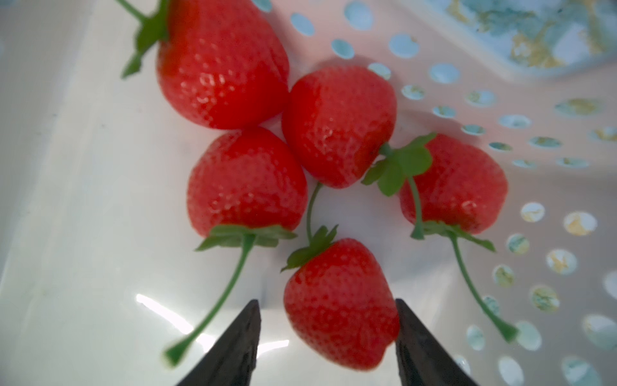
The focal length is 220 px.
**Question:** The surface at 422,343 closer than the surface at 264,360?
**Answer:** yep

**Question:** camera to the white perforated basket @ 534,140 distance pls
**Answer:** 2.9 inches

**Question:** Estimate how far from the lens the surface at 155,207 is.
**Answer:** 3.4 inches

**Question:** What depth does the camera see the surface at 208,90 at?
**Answer:** 2.5 inches

**Question:** From this vantage point, how far off is the surface at 383,305?
**Answer:** 3.2 inches

**Question:** What depth does the camera see the surface at 76,273 at?
**Answer:** 3.4 inches

**Question:** Estimate the distance between the camera and the surface at 101,66.
**Answer:** 3.1 inches

